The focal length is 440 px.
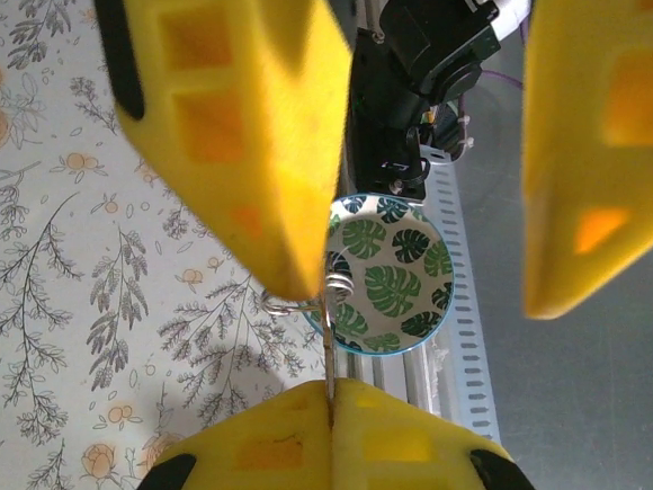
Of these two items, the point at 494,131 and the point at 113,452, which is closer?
the point at 113,452

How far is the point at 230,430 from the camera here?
0.069m

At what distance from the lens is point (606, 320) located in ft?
1.564

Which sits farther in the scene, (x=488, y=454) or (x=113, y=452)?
(x=113, y=452)

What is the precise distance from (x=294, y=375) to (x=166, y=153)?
0.914 feet

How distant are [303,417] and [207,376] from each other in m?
0.246

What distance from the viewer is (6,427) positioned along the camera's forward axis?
0.247 meters

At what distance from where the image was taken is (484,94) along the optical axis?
0.527m

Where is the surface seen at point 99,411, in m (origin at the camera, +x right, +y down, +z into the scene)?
(-0.139, 0.102, 0.267)

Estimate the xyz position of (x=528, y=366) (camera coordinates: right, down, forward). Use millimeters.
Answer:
(191, 115, 412)

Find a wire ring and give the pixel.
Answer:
(286,310)

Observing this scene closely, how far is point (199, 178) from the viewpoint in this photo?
0.065m

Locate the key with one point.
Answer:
(328, 349)

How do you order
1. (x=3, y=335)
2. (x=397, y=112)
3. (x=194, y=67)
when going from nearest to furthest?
(x=194, y=67) < (x=3, y=335) < (x=397, y=112)

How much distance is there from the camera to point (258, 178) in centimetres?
6.2

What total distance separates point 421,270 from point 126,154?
244 millimetres

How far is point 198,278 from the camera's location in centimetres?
31.8

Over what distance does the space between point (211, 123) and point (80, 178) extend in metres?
0.296

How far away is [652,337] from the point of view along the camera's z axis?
49.8cm
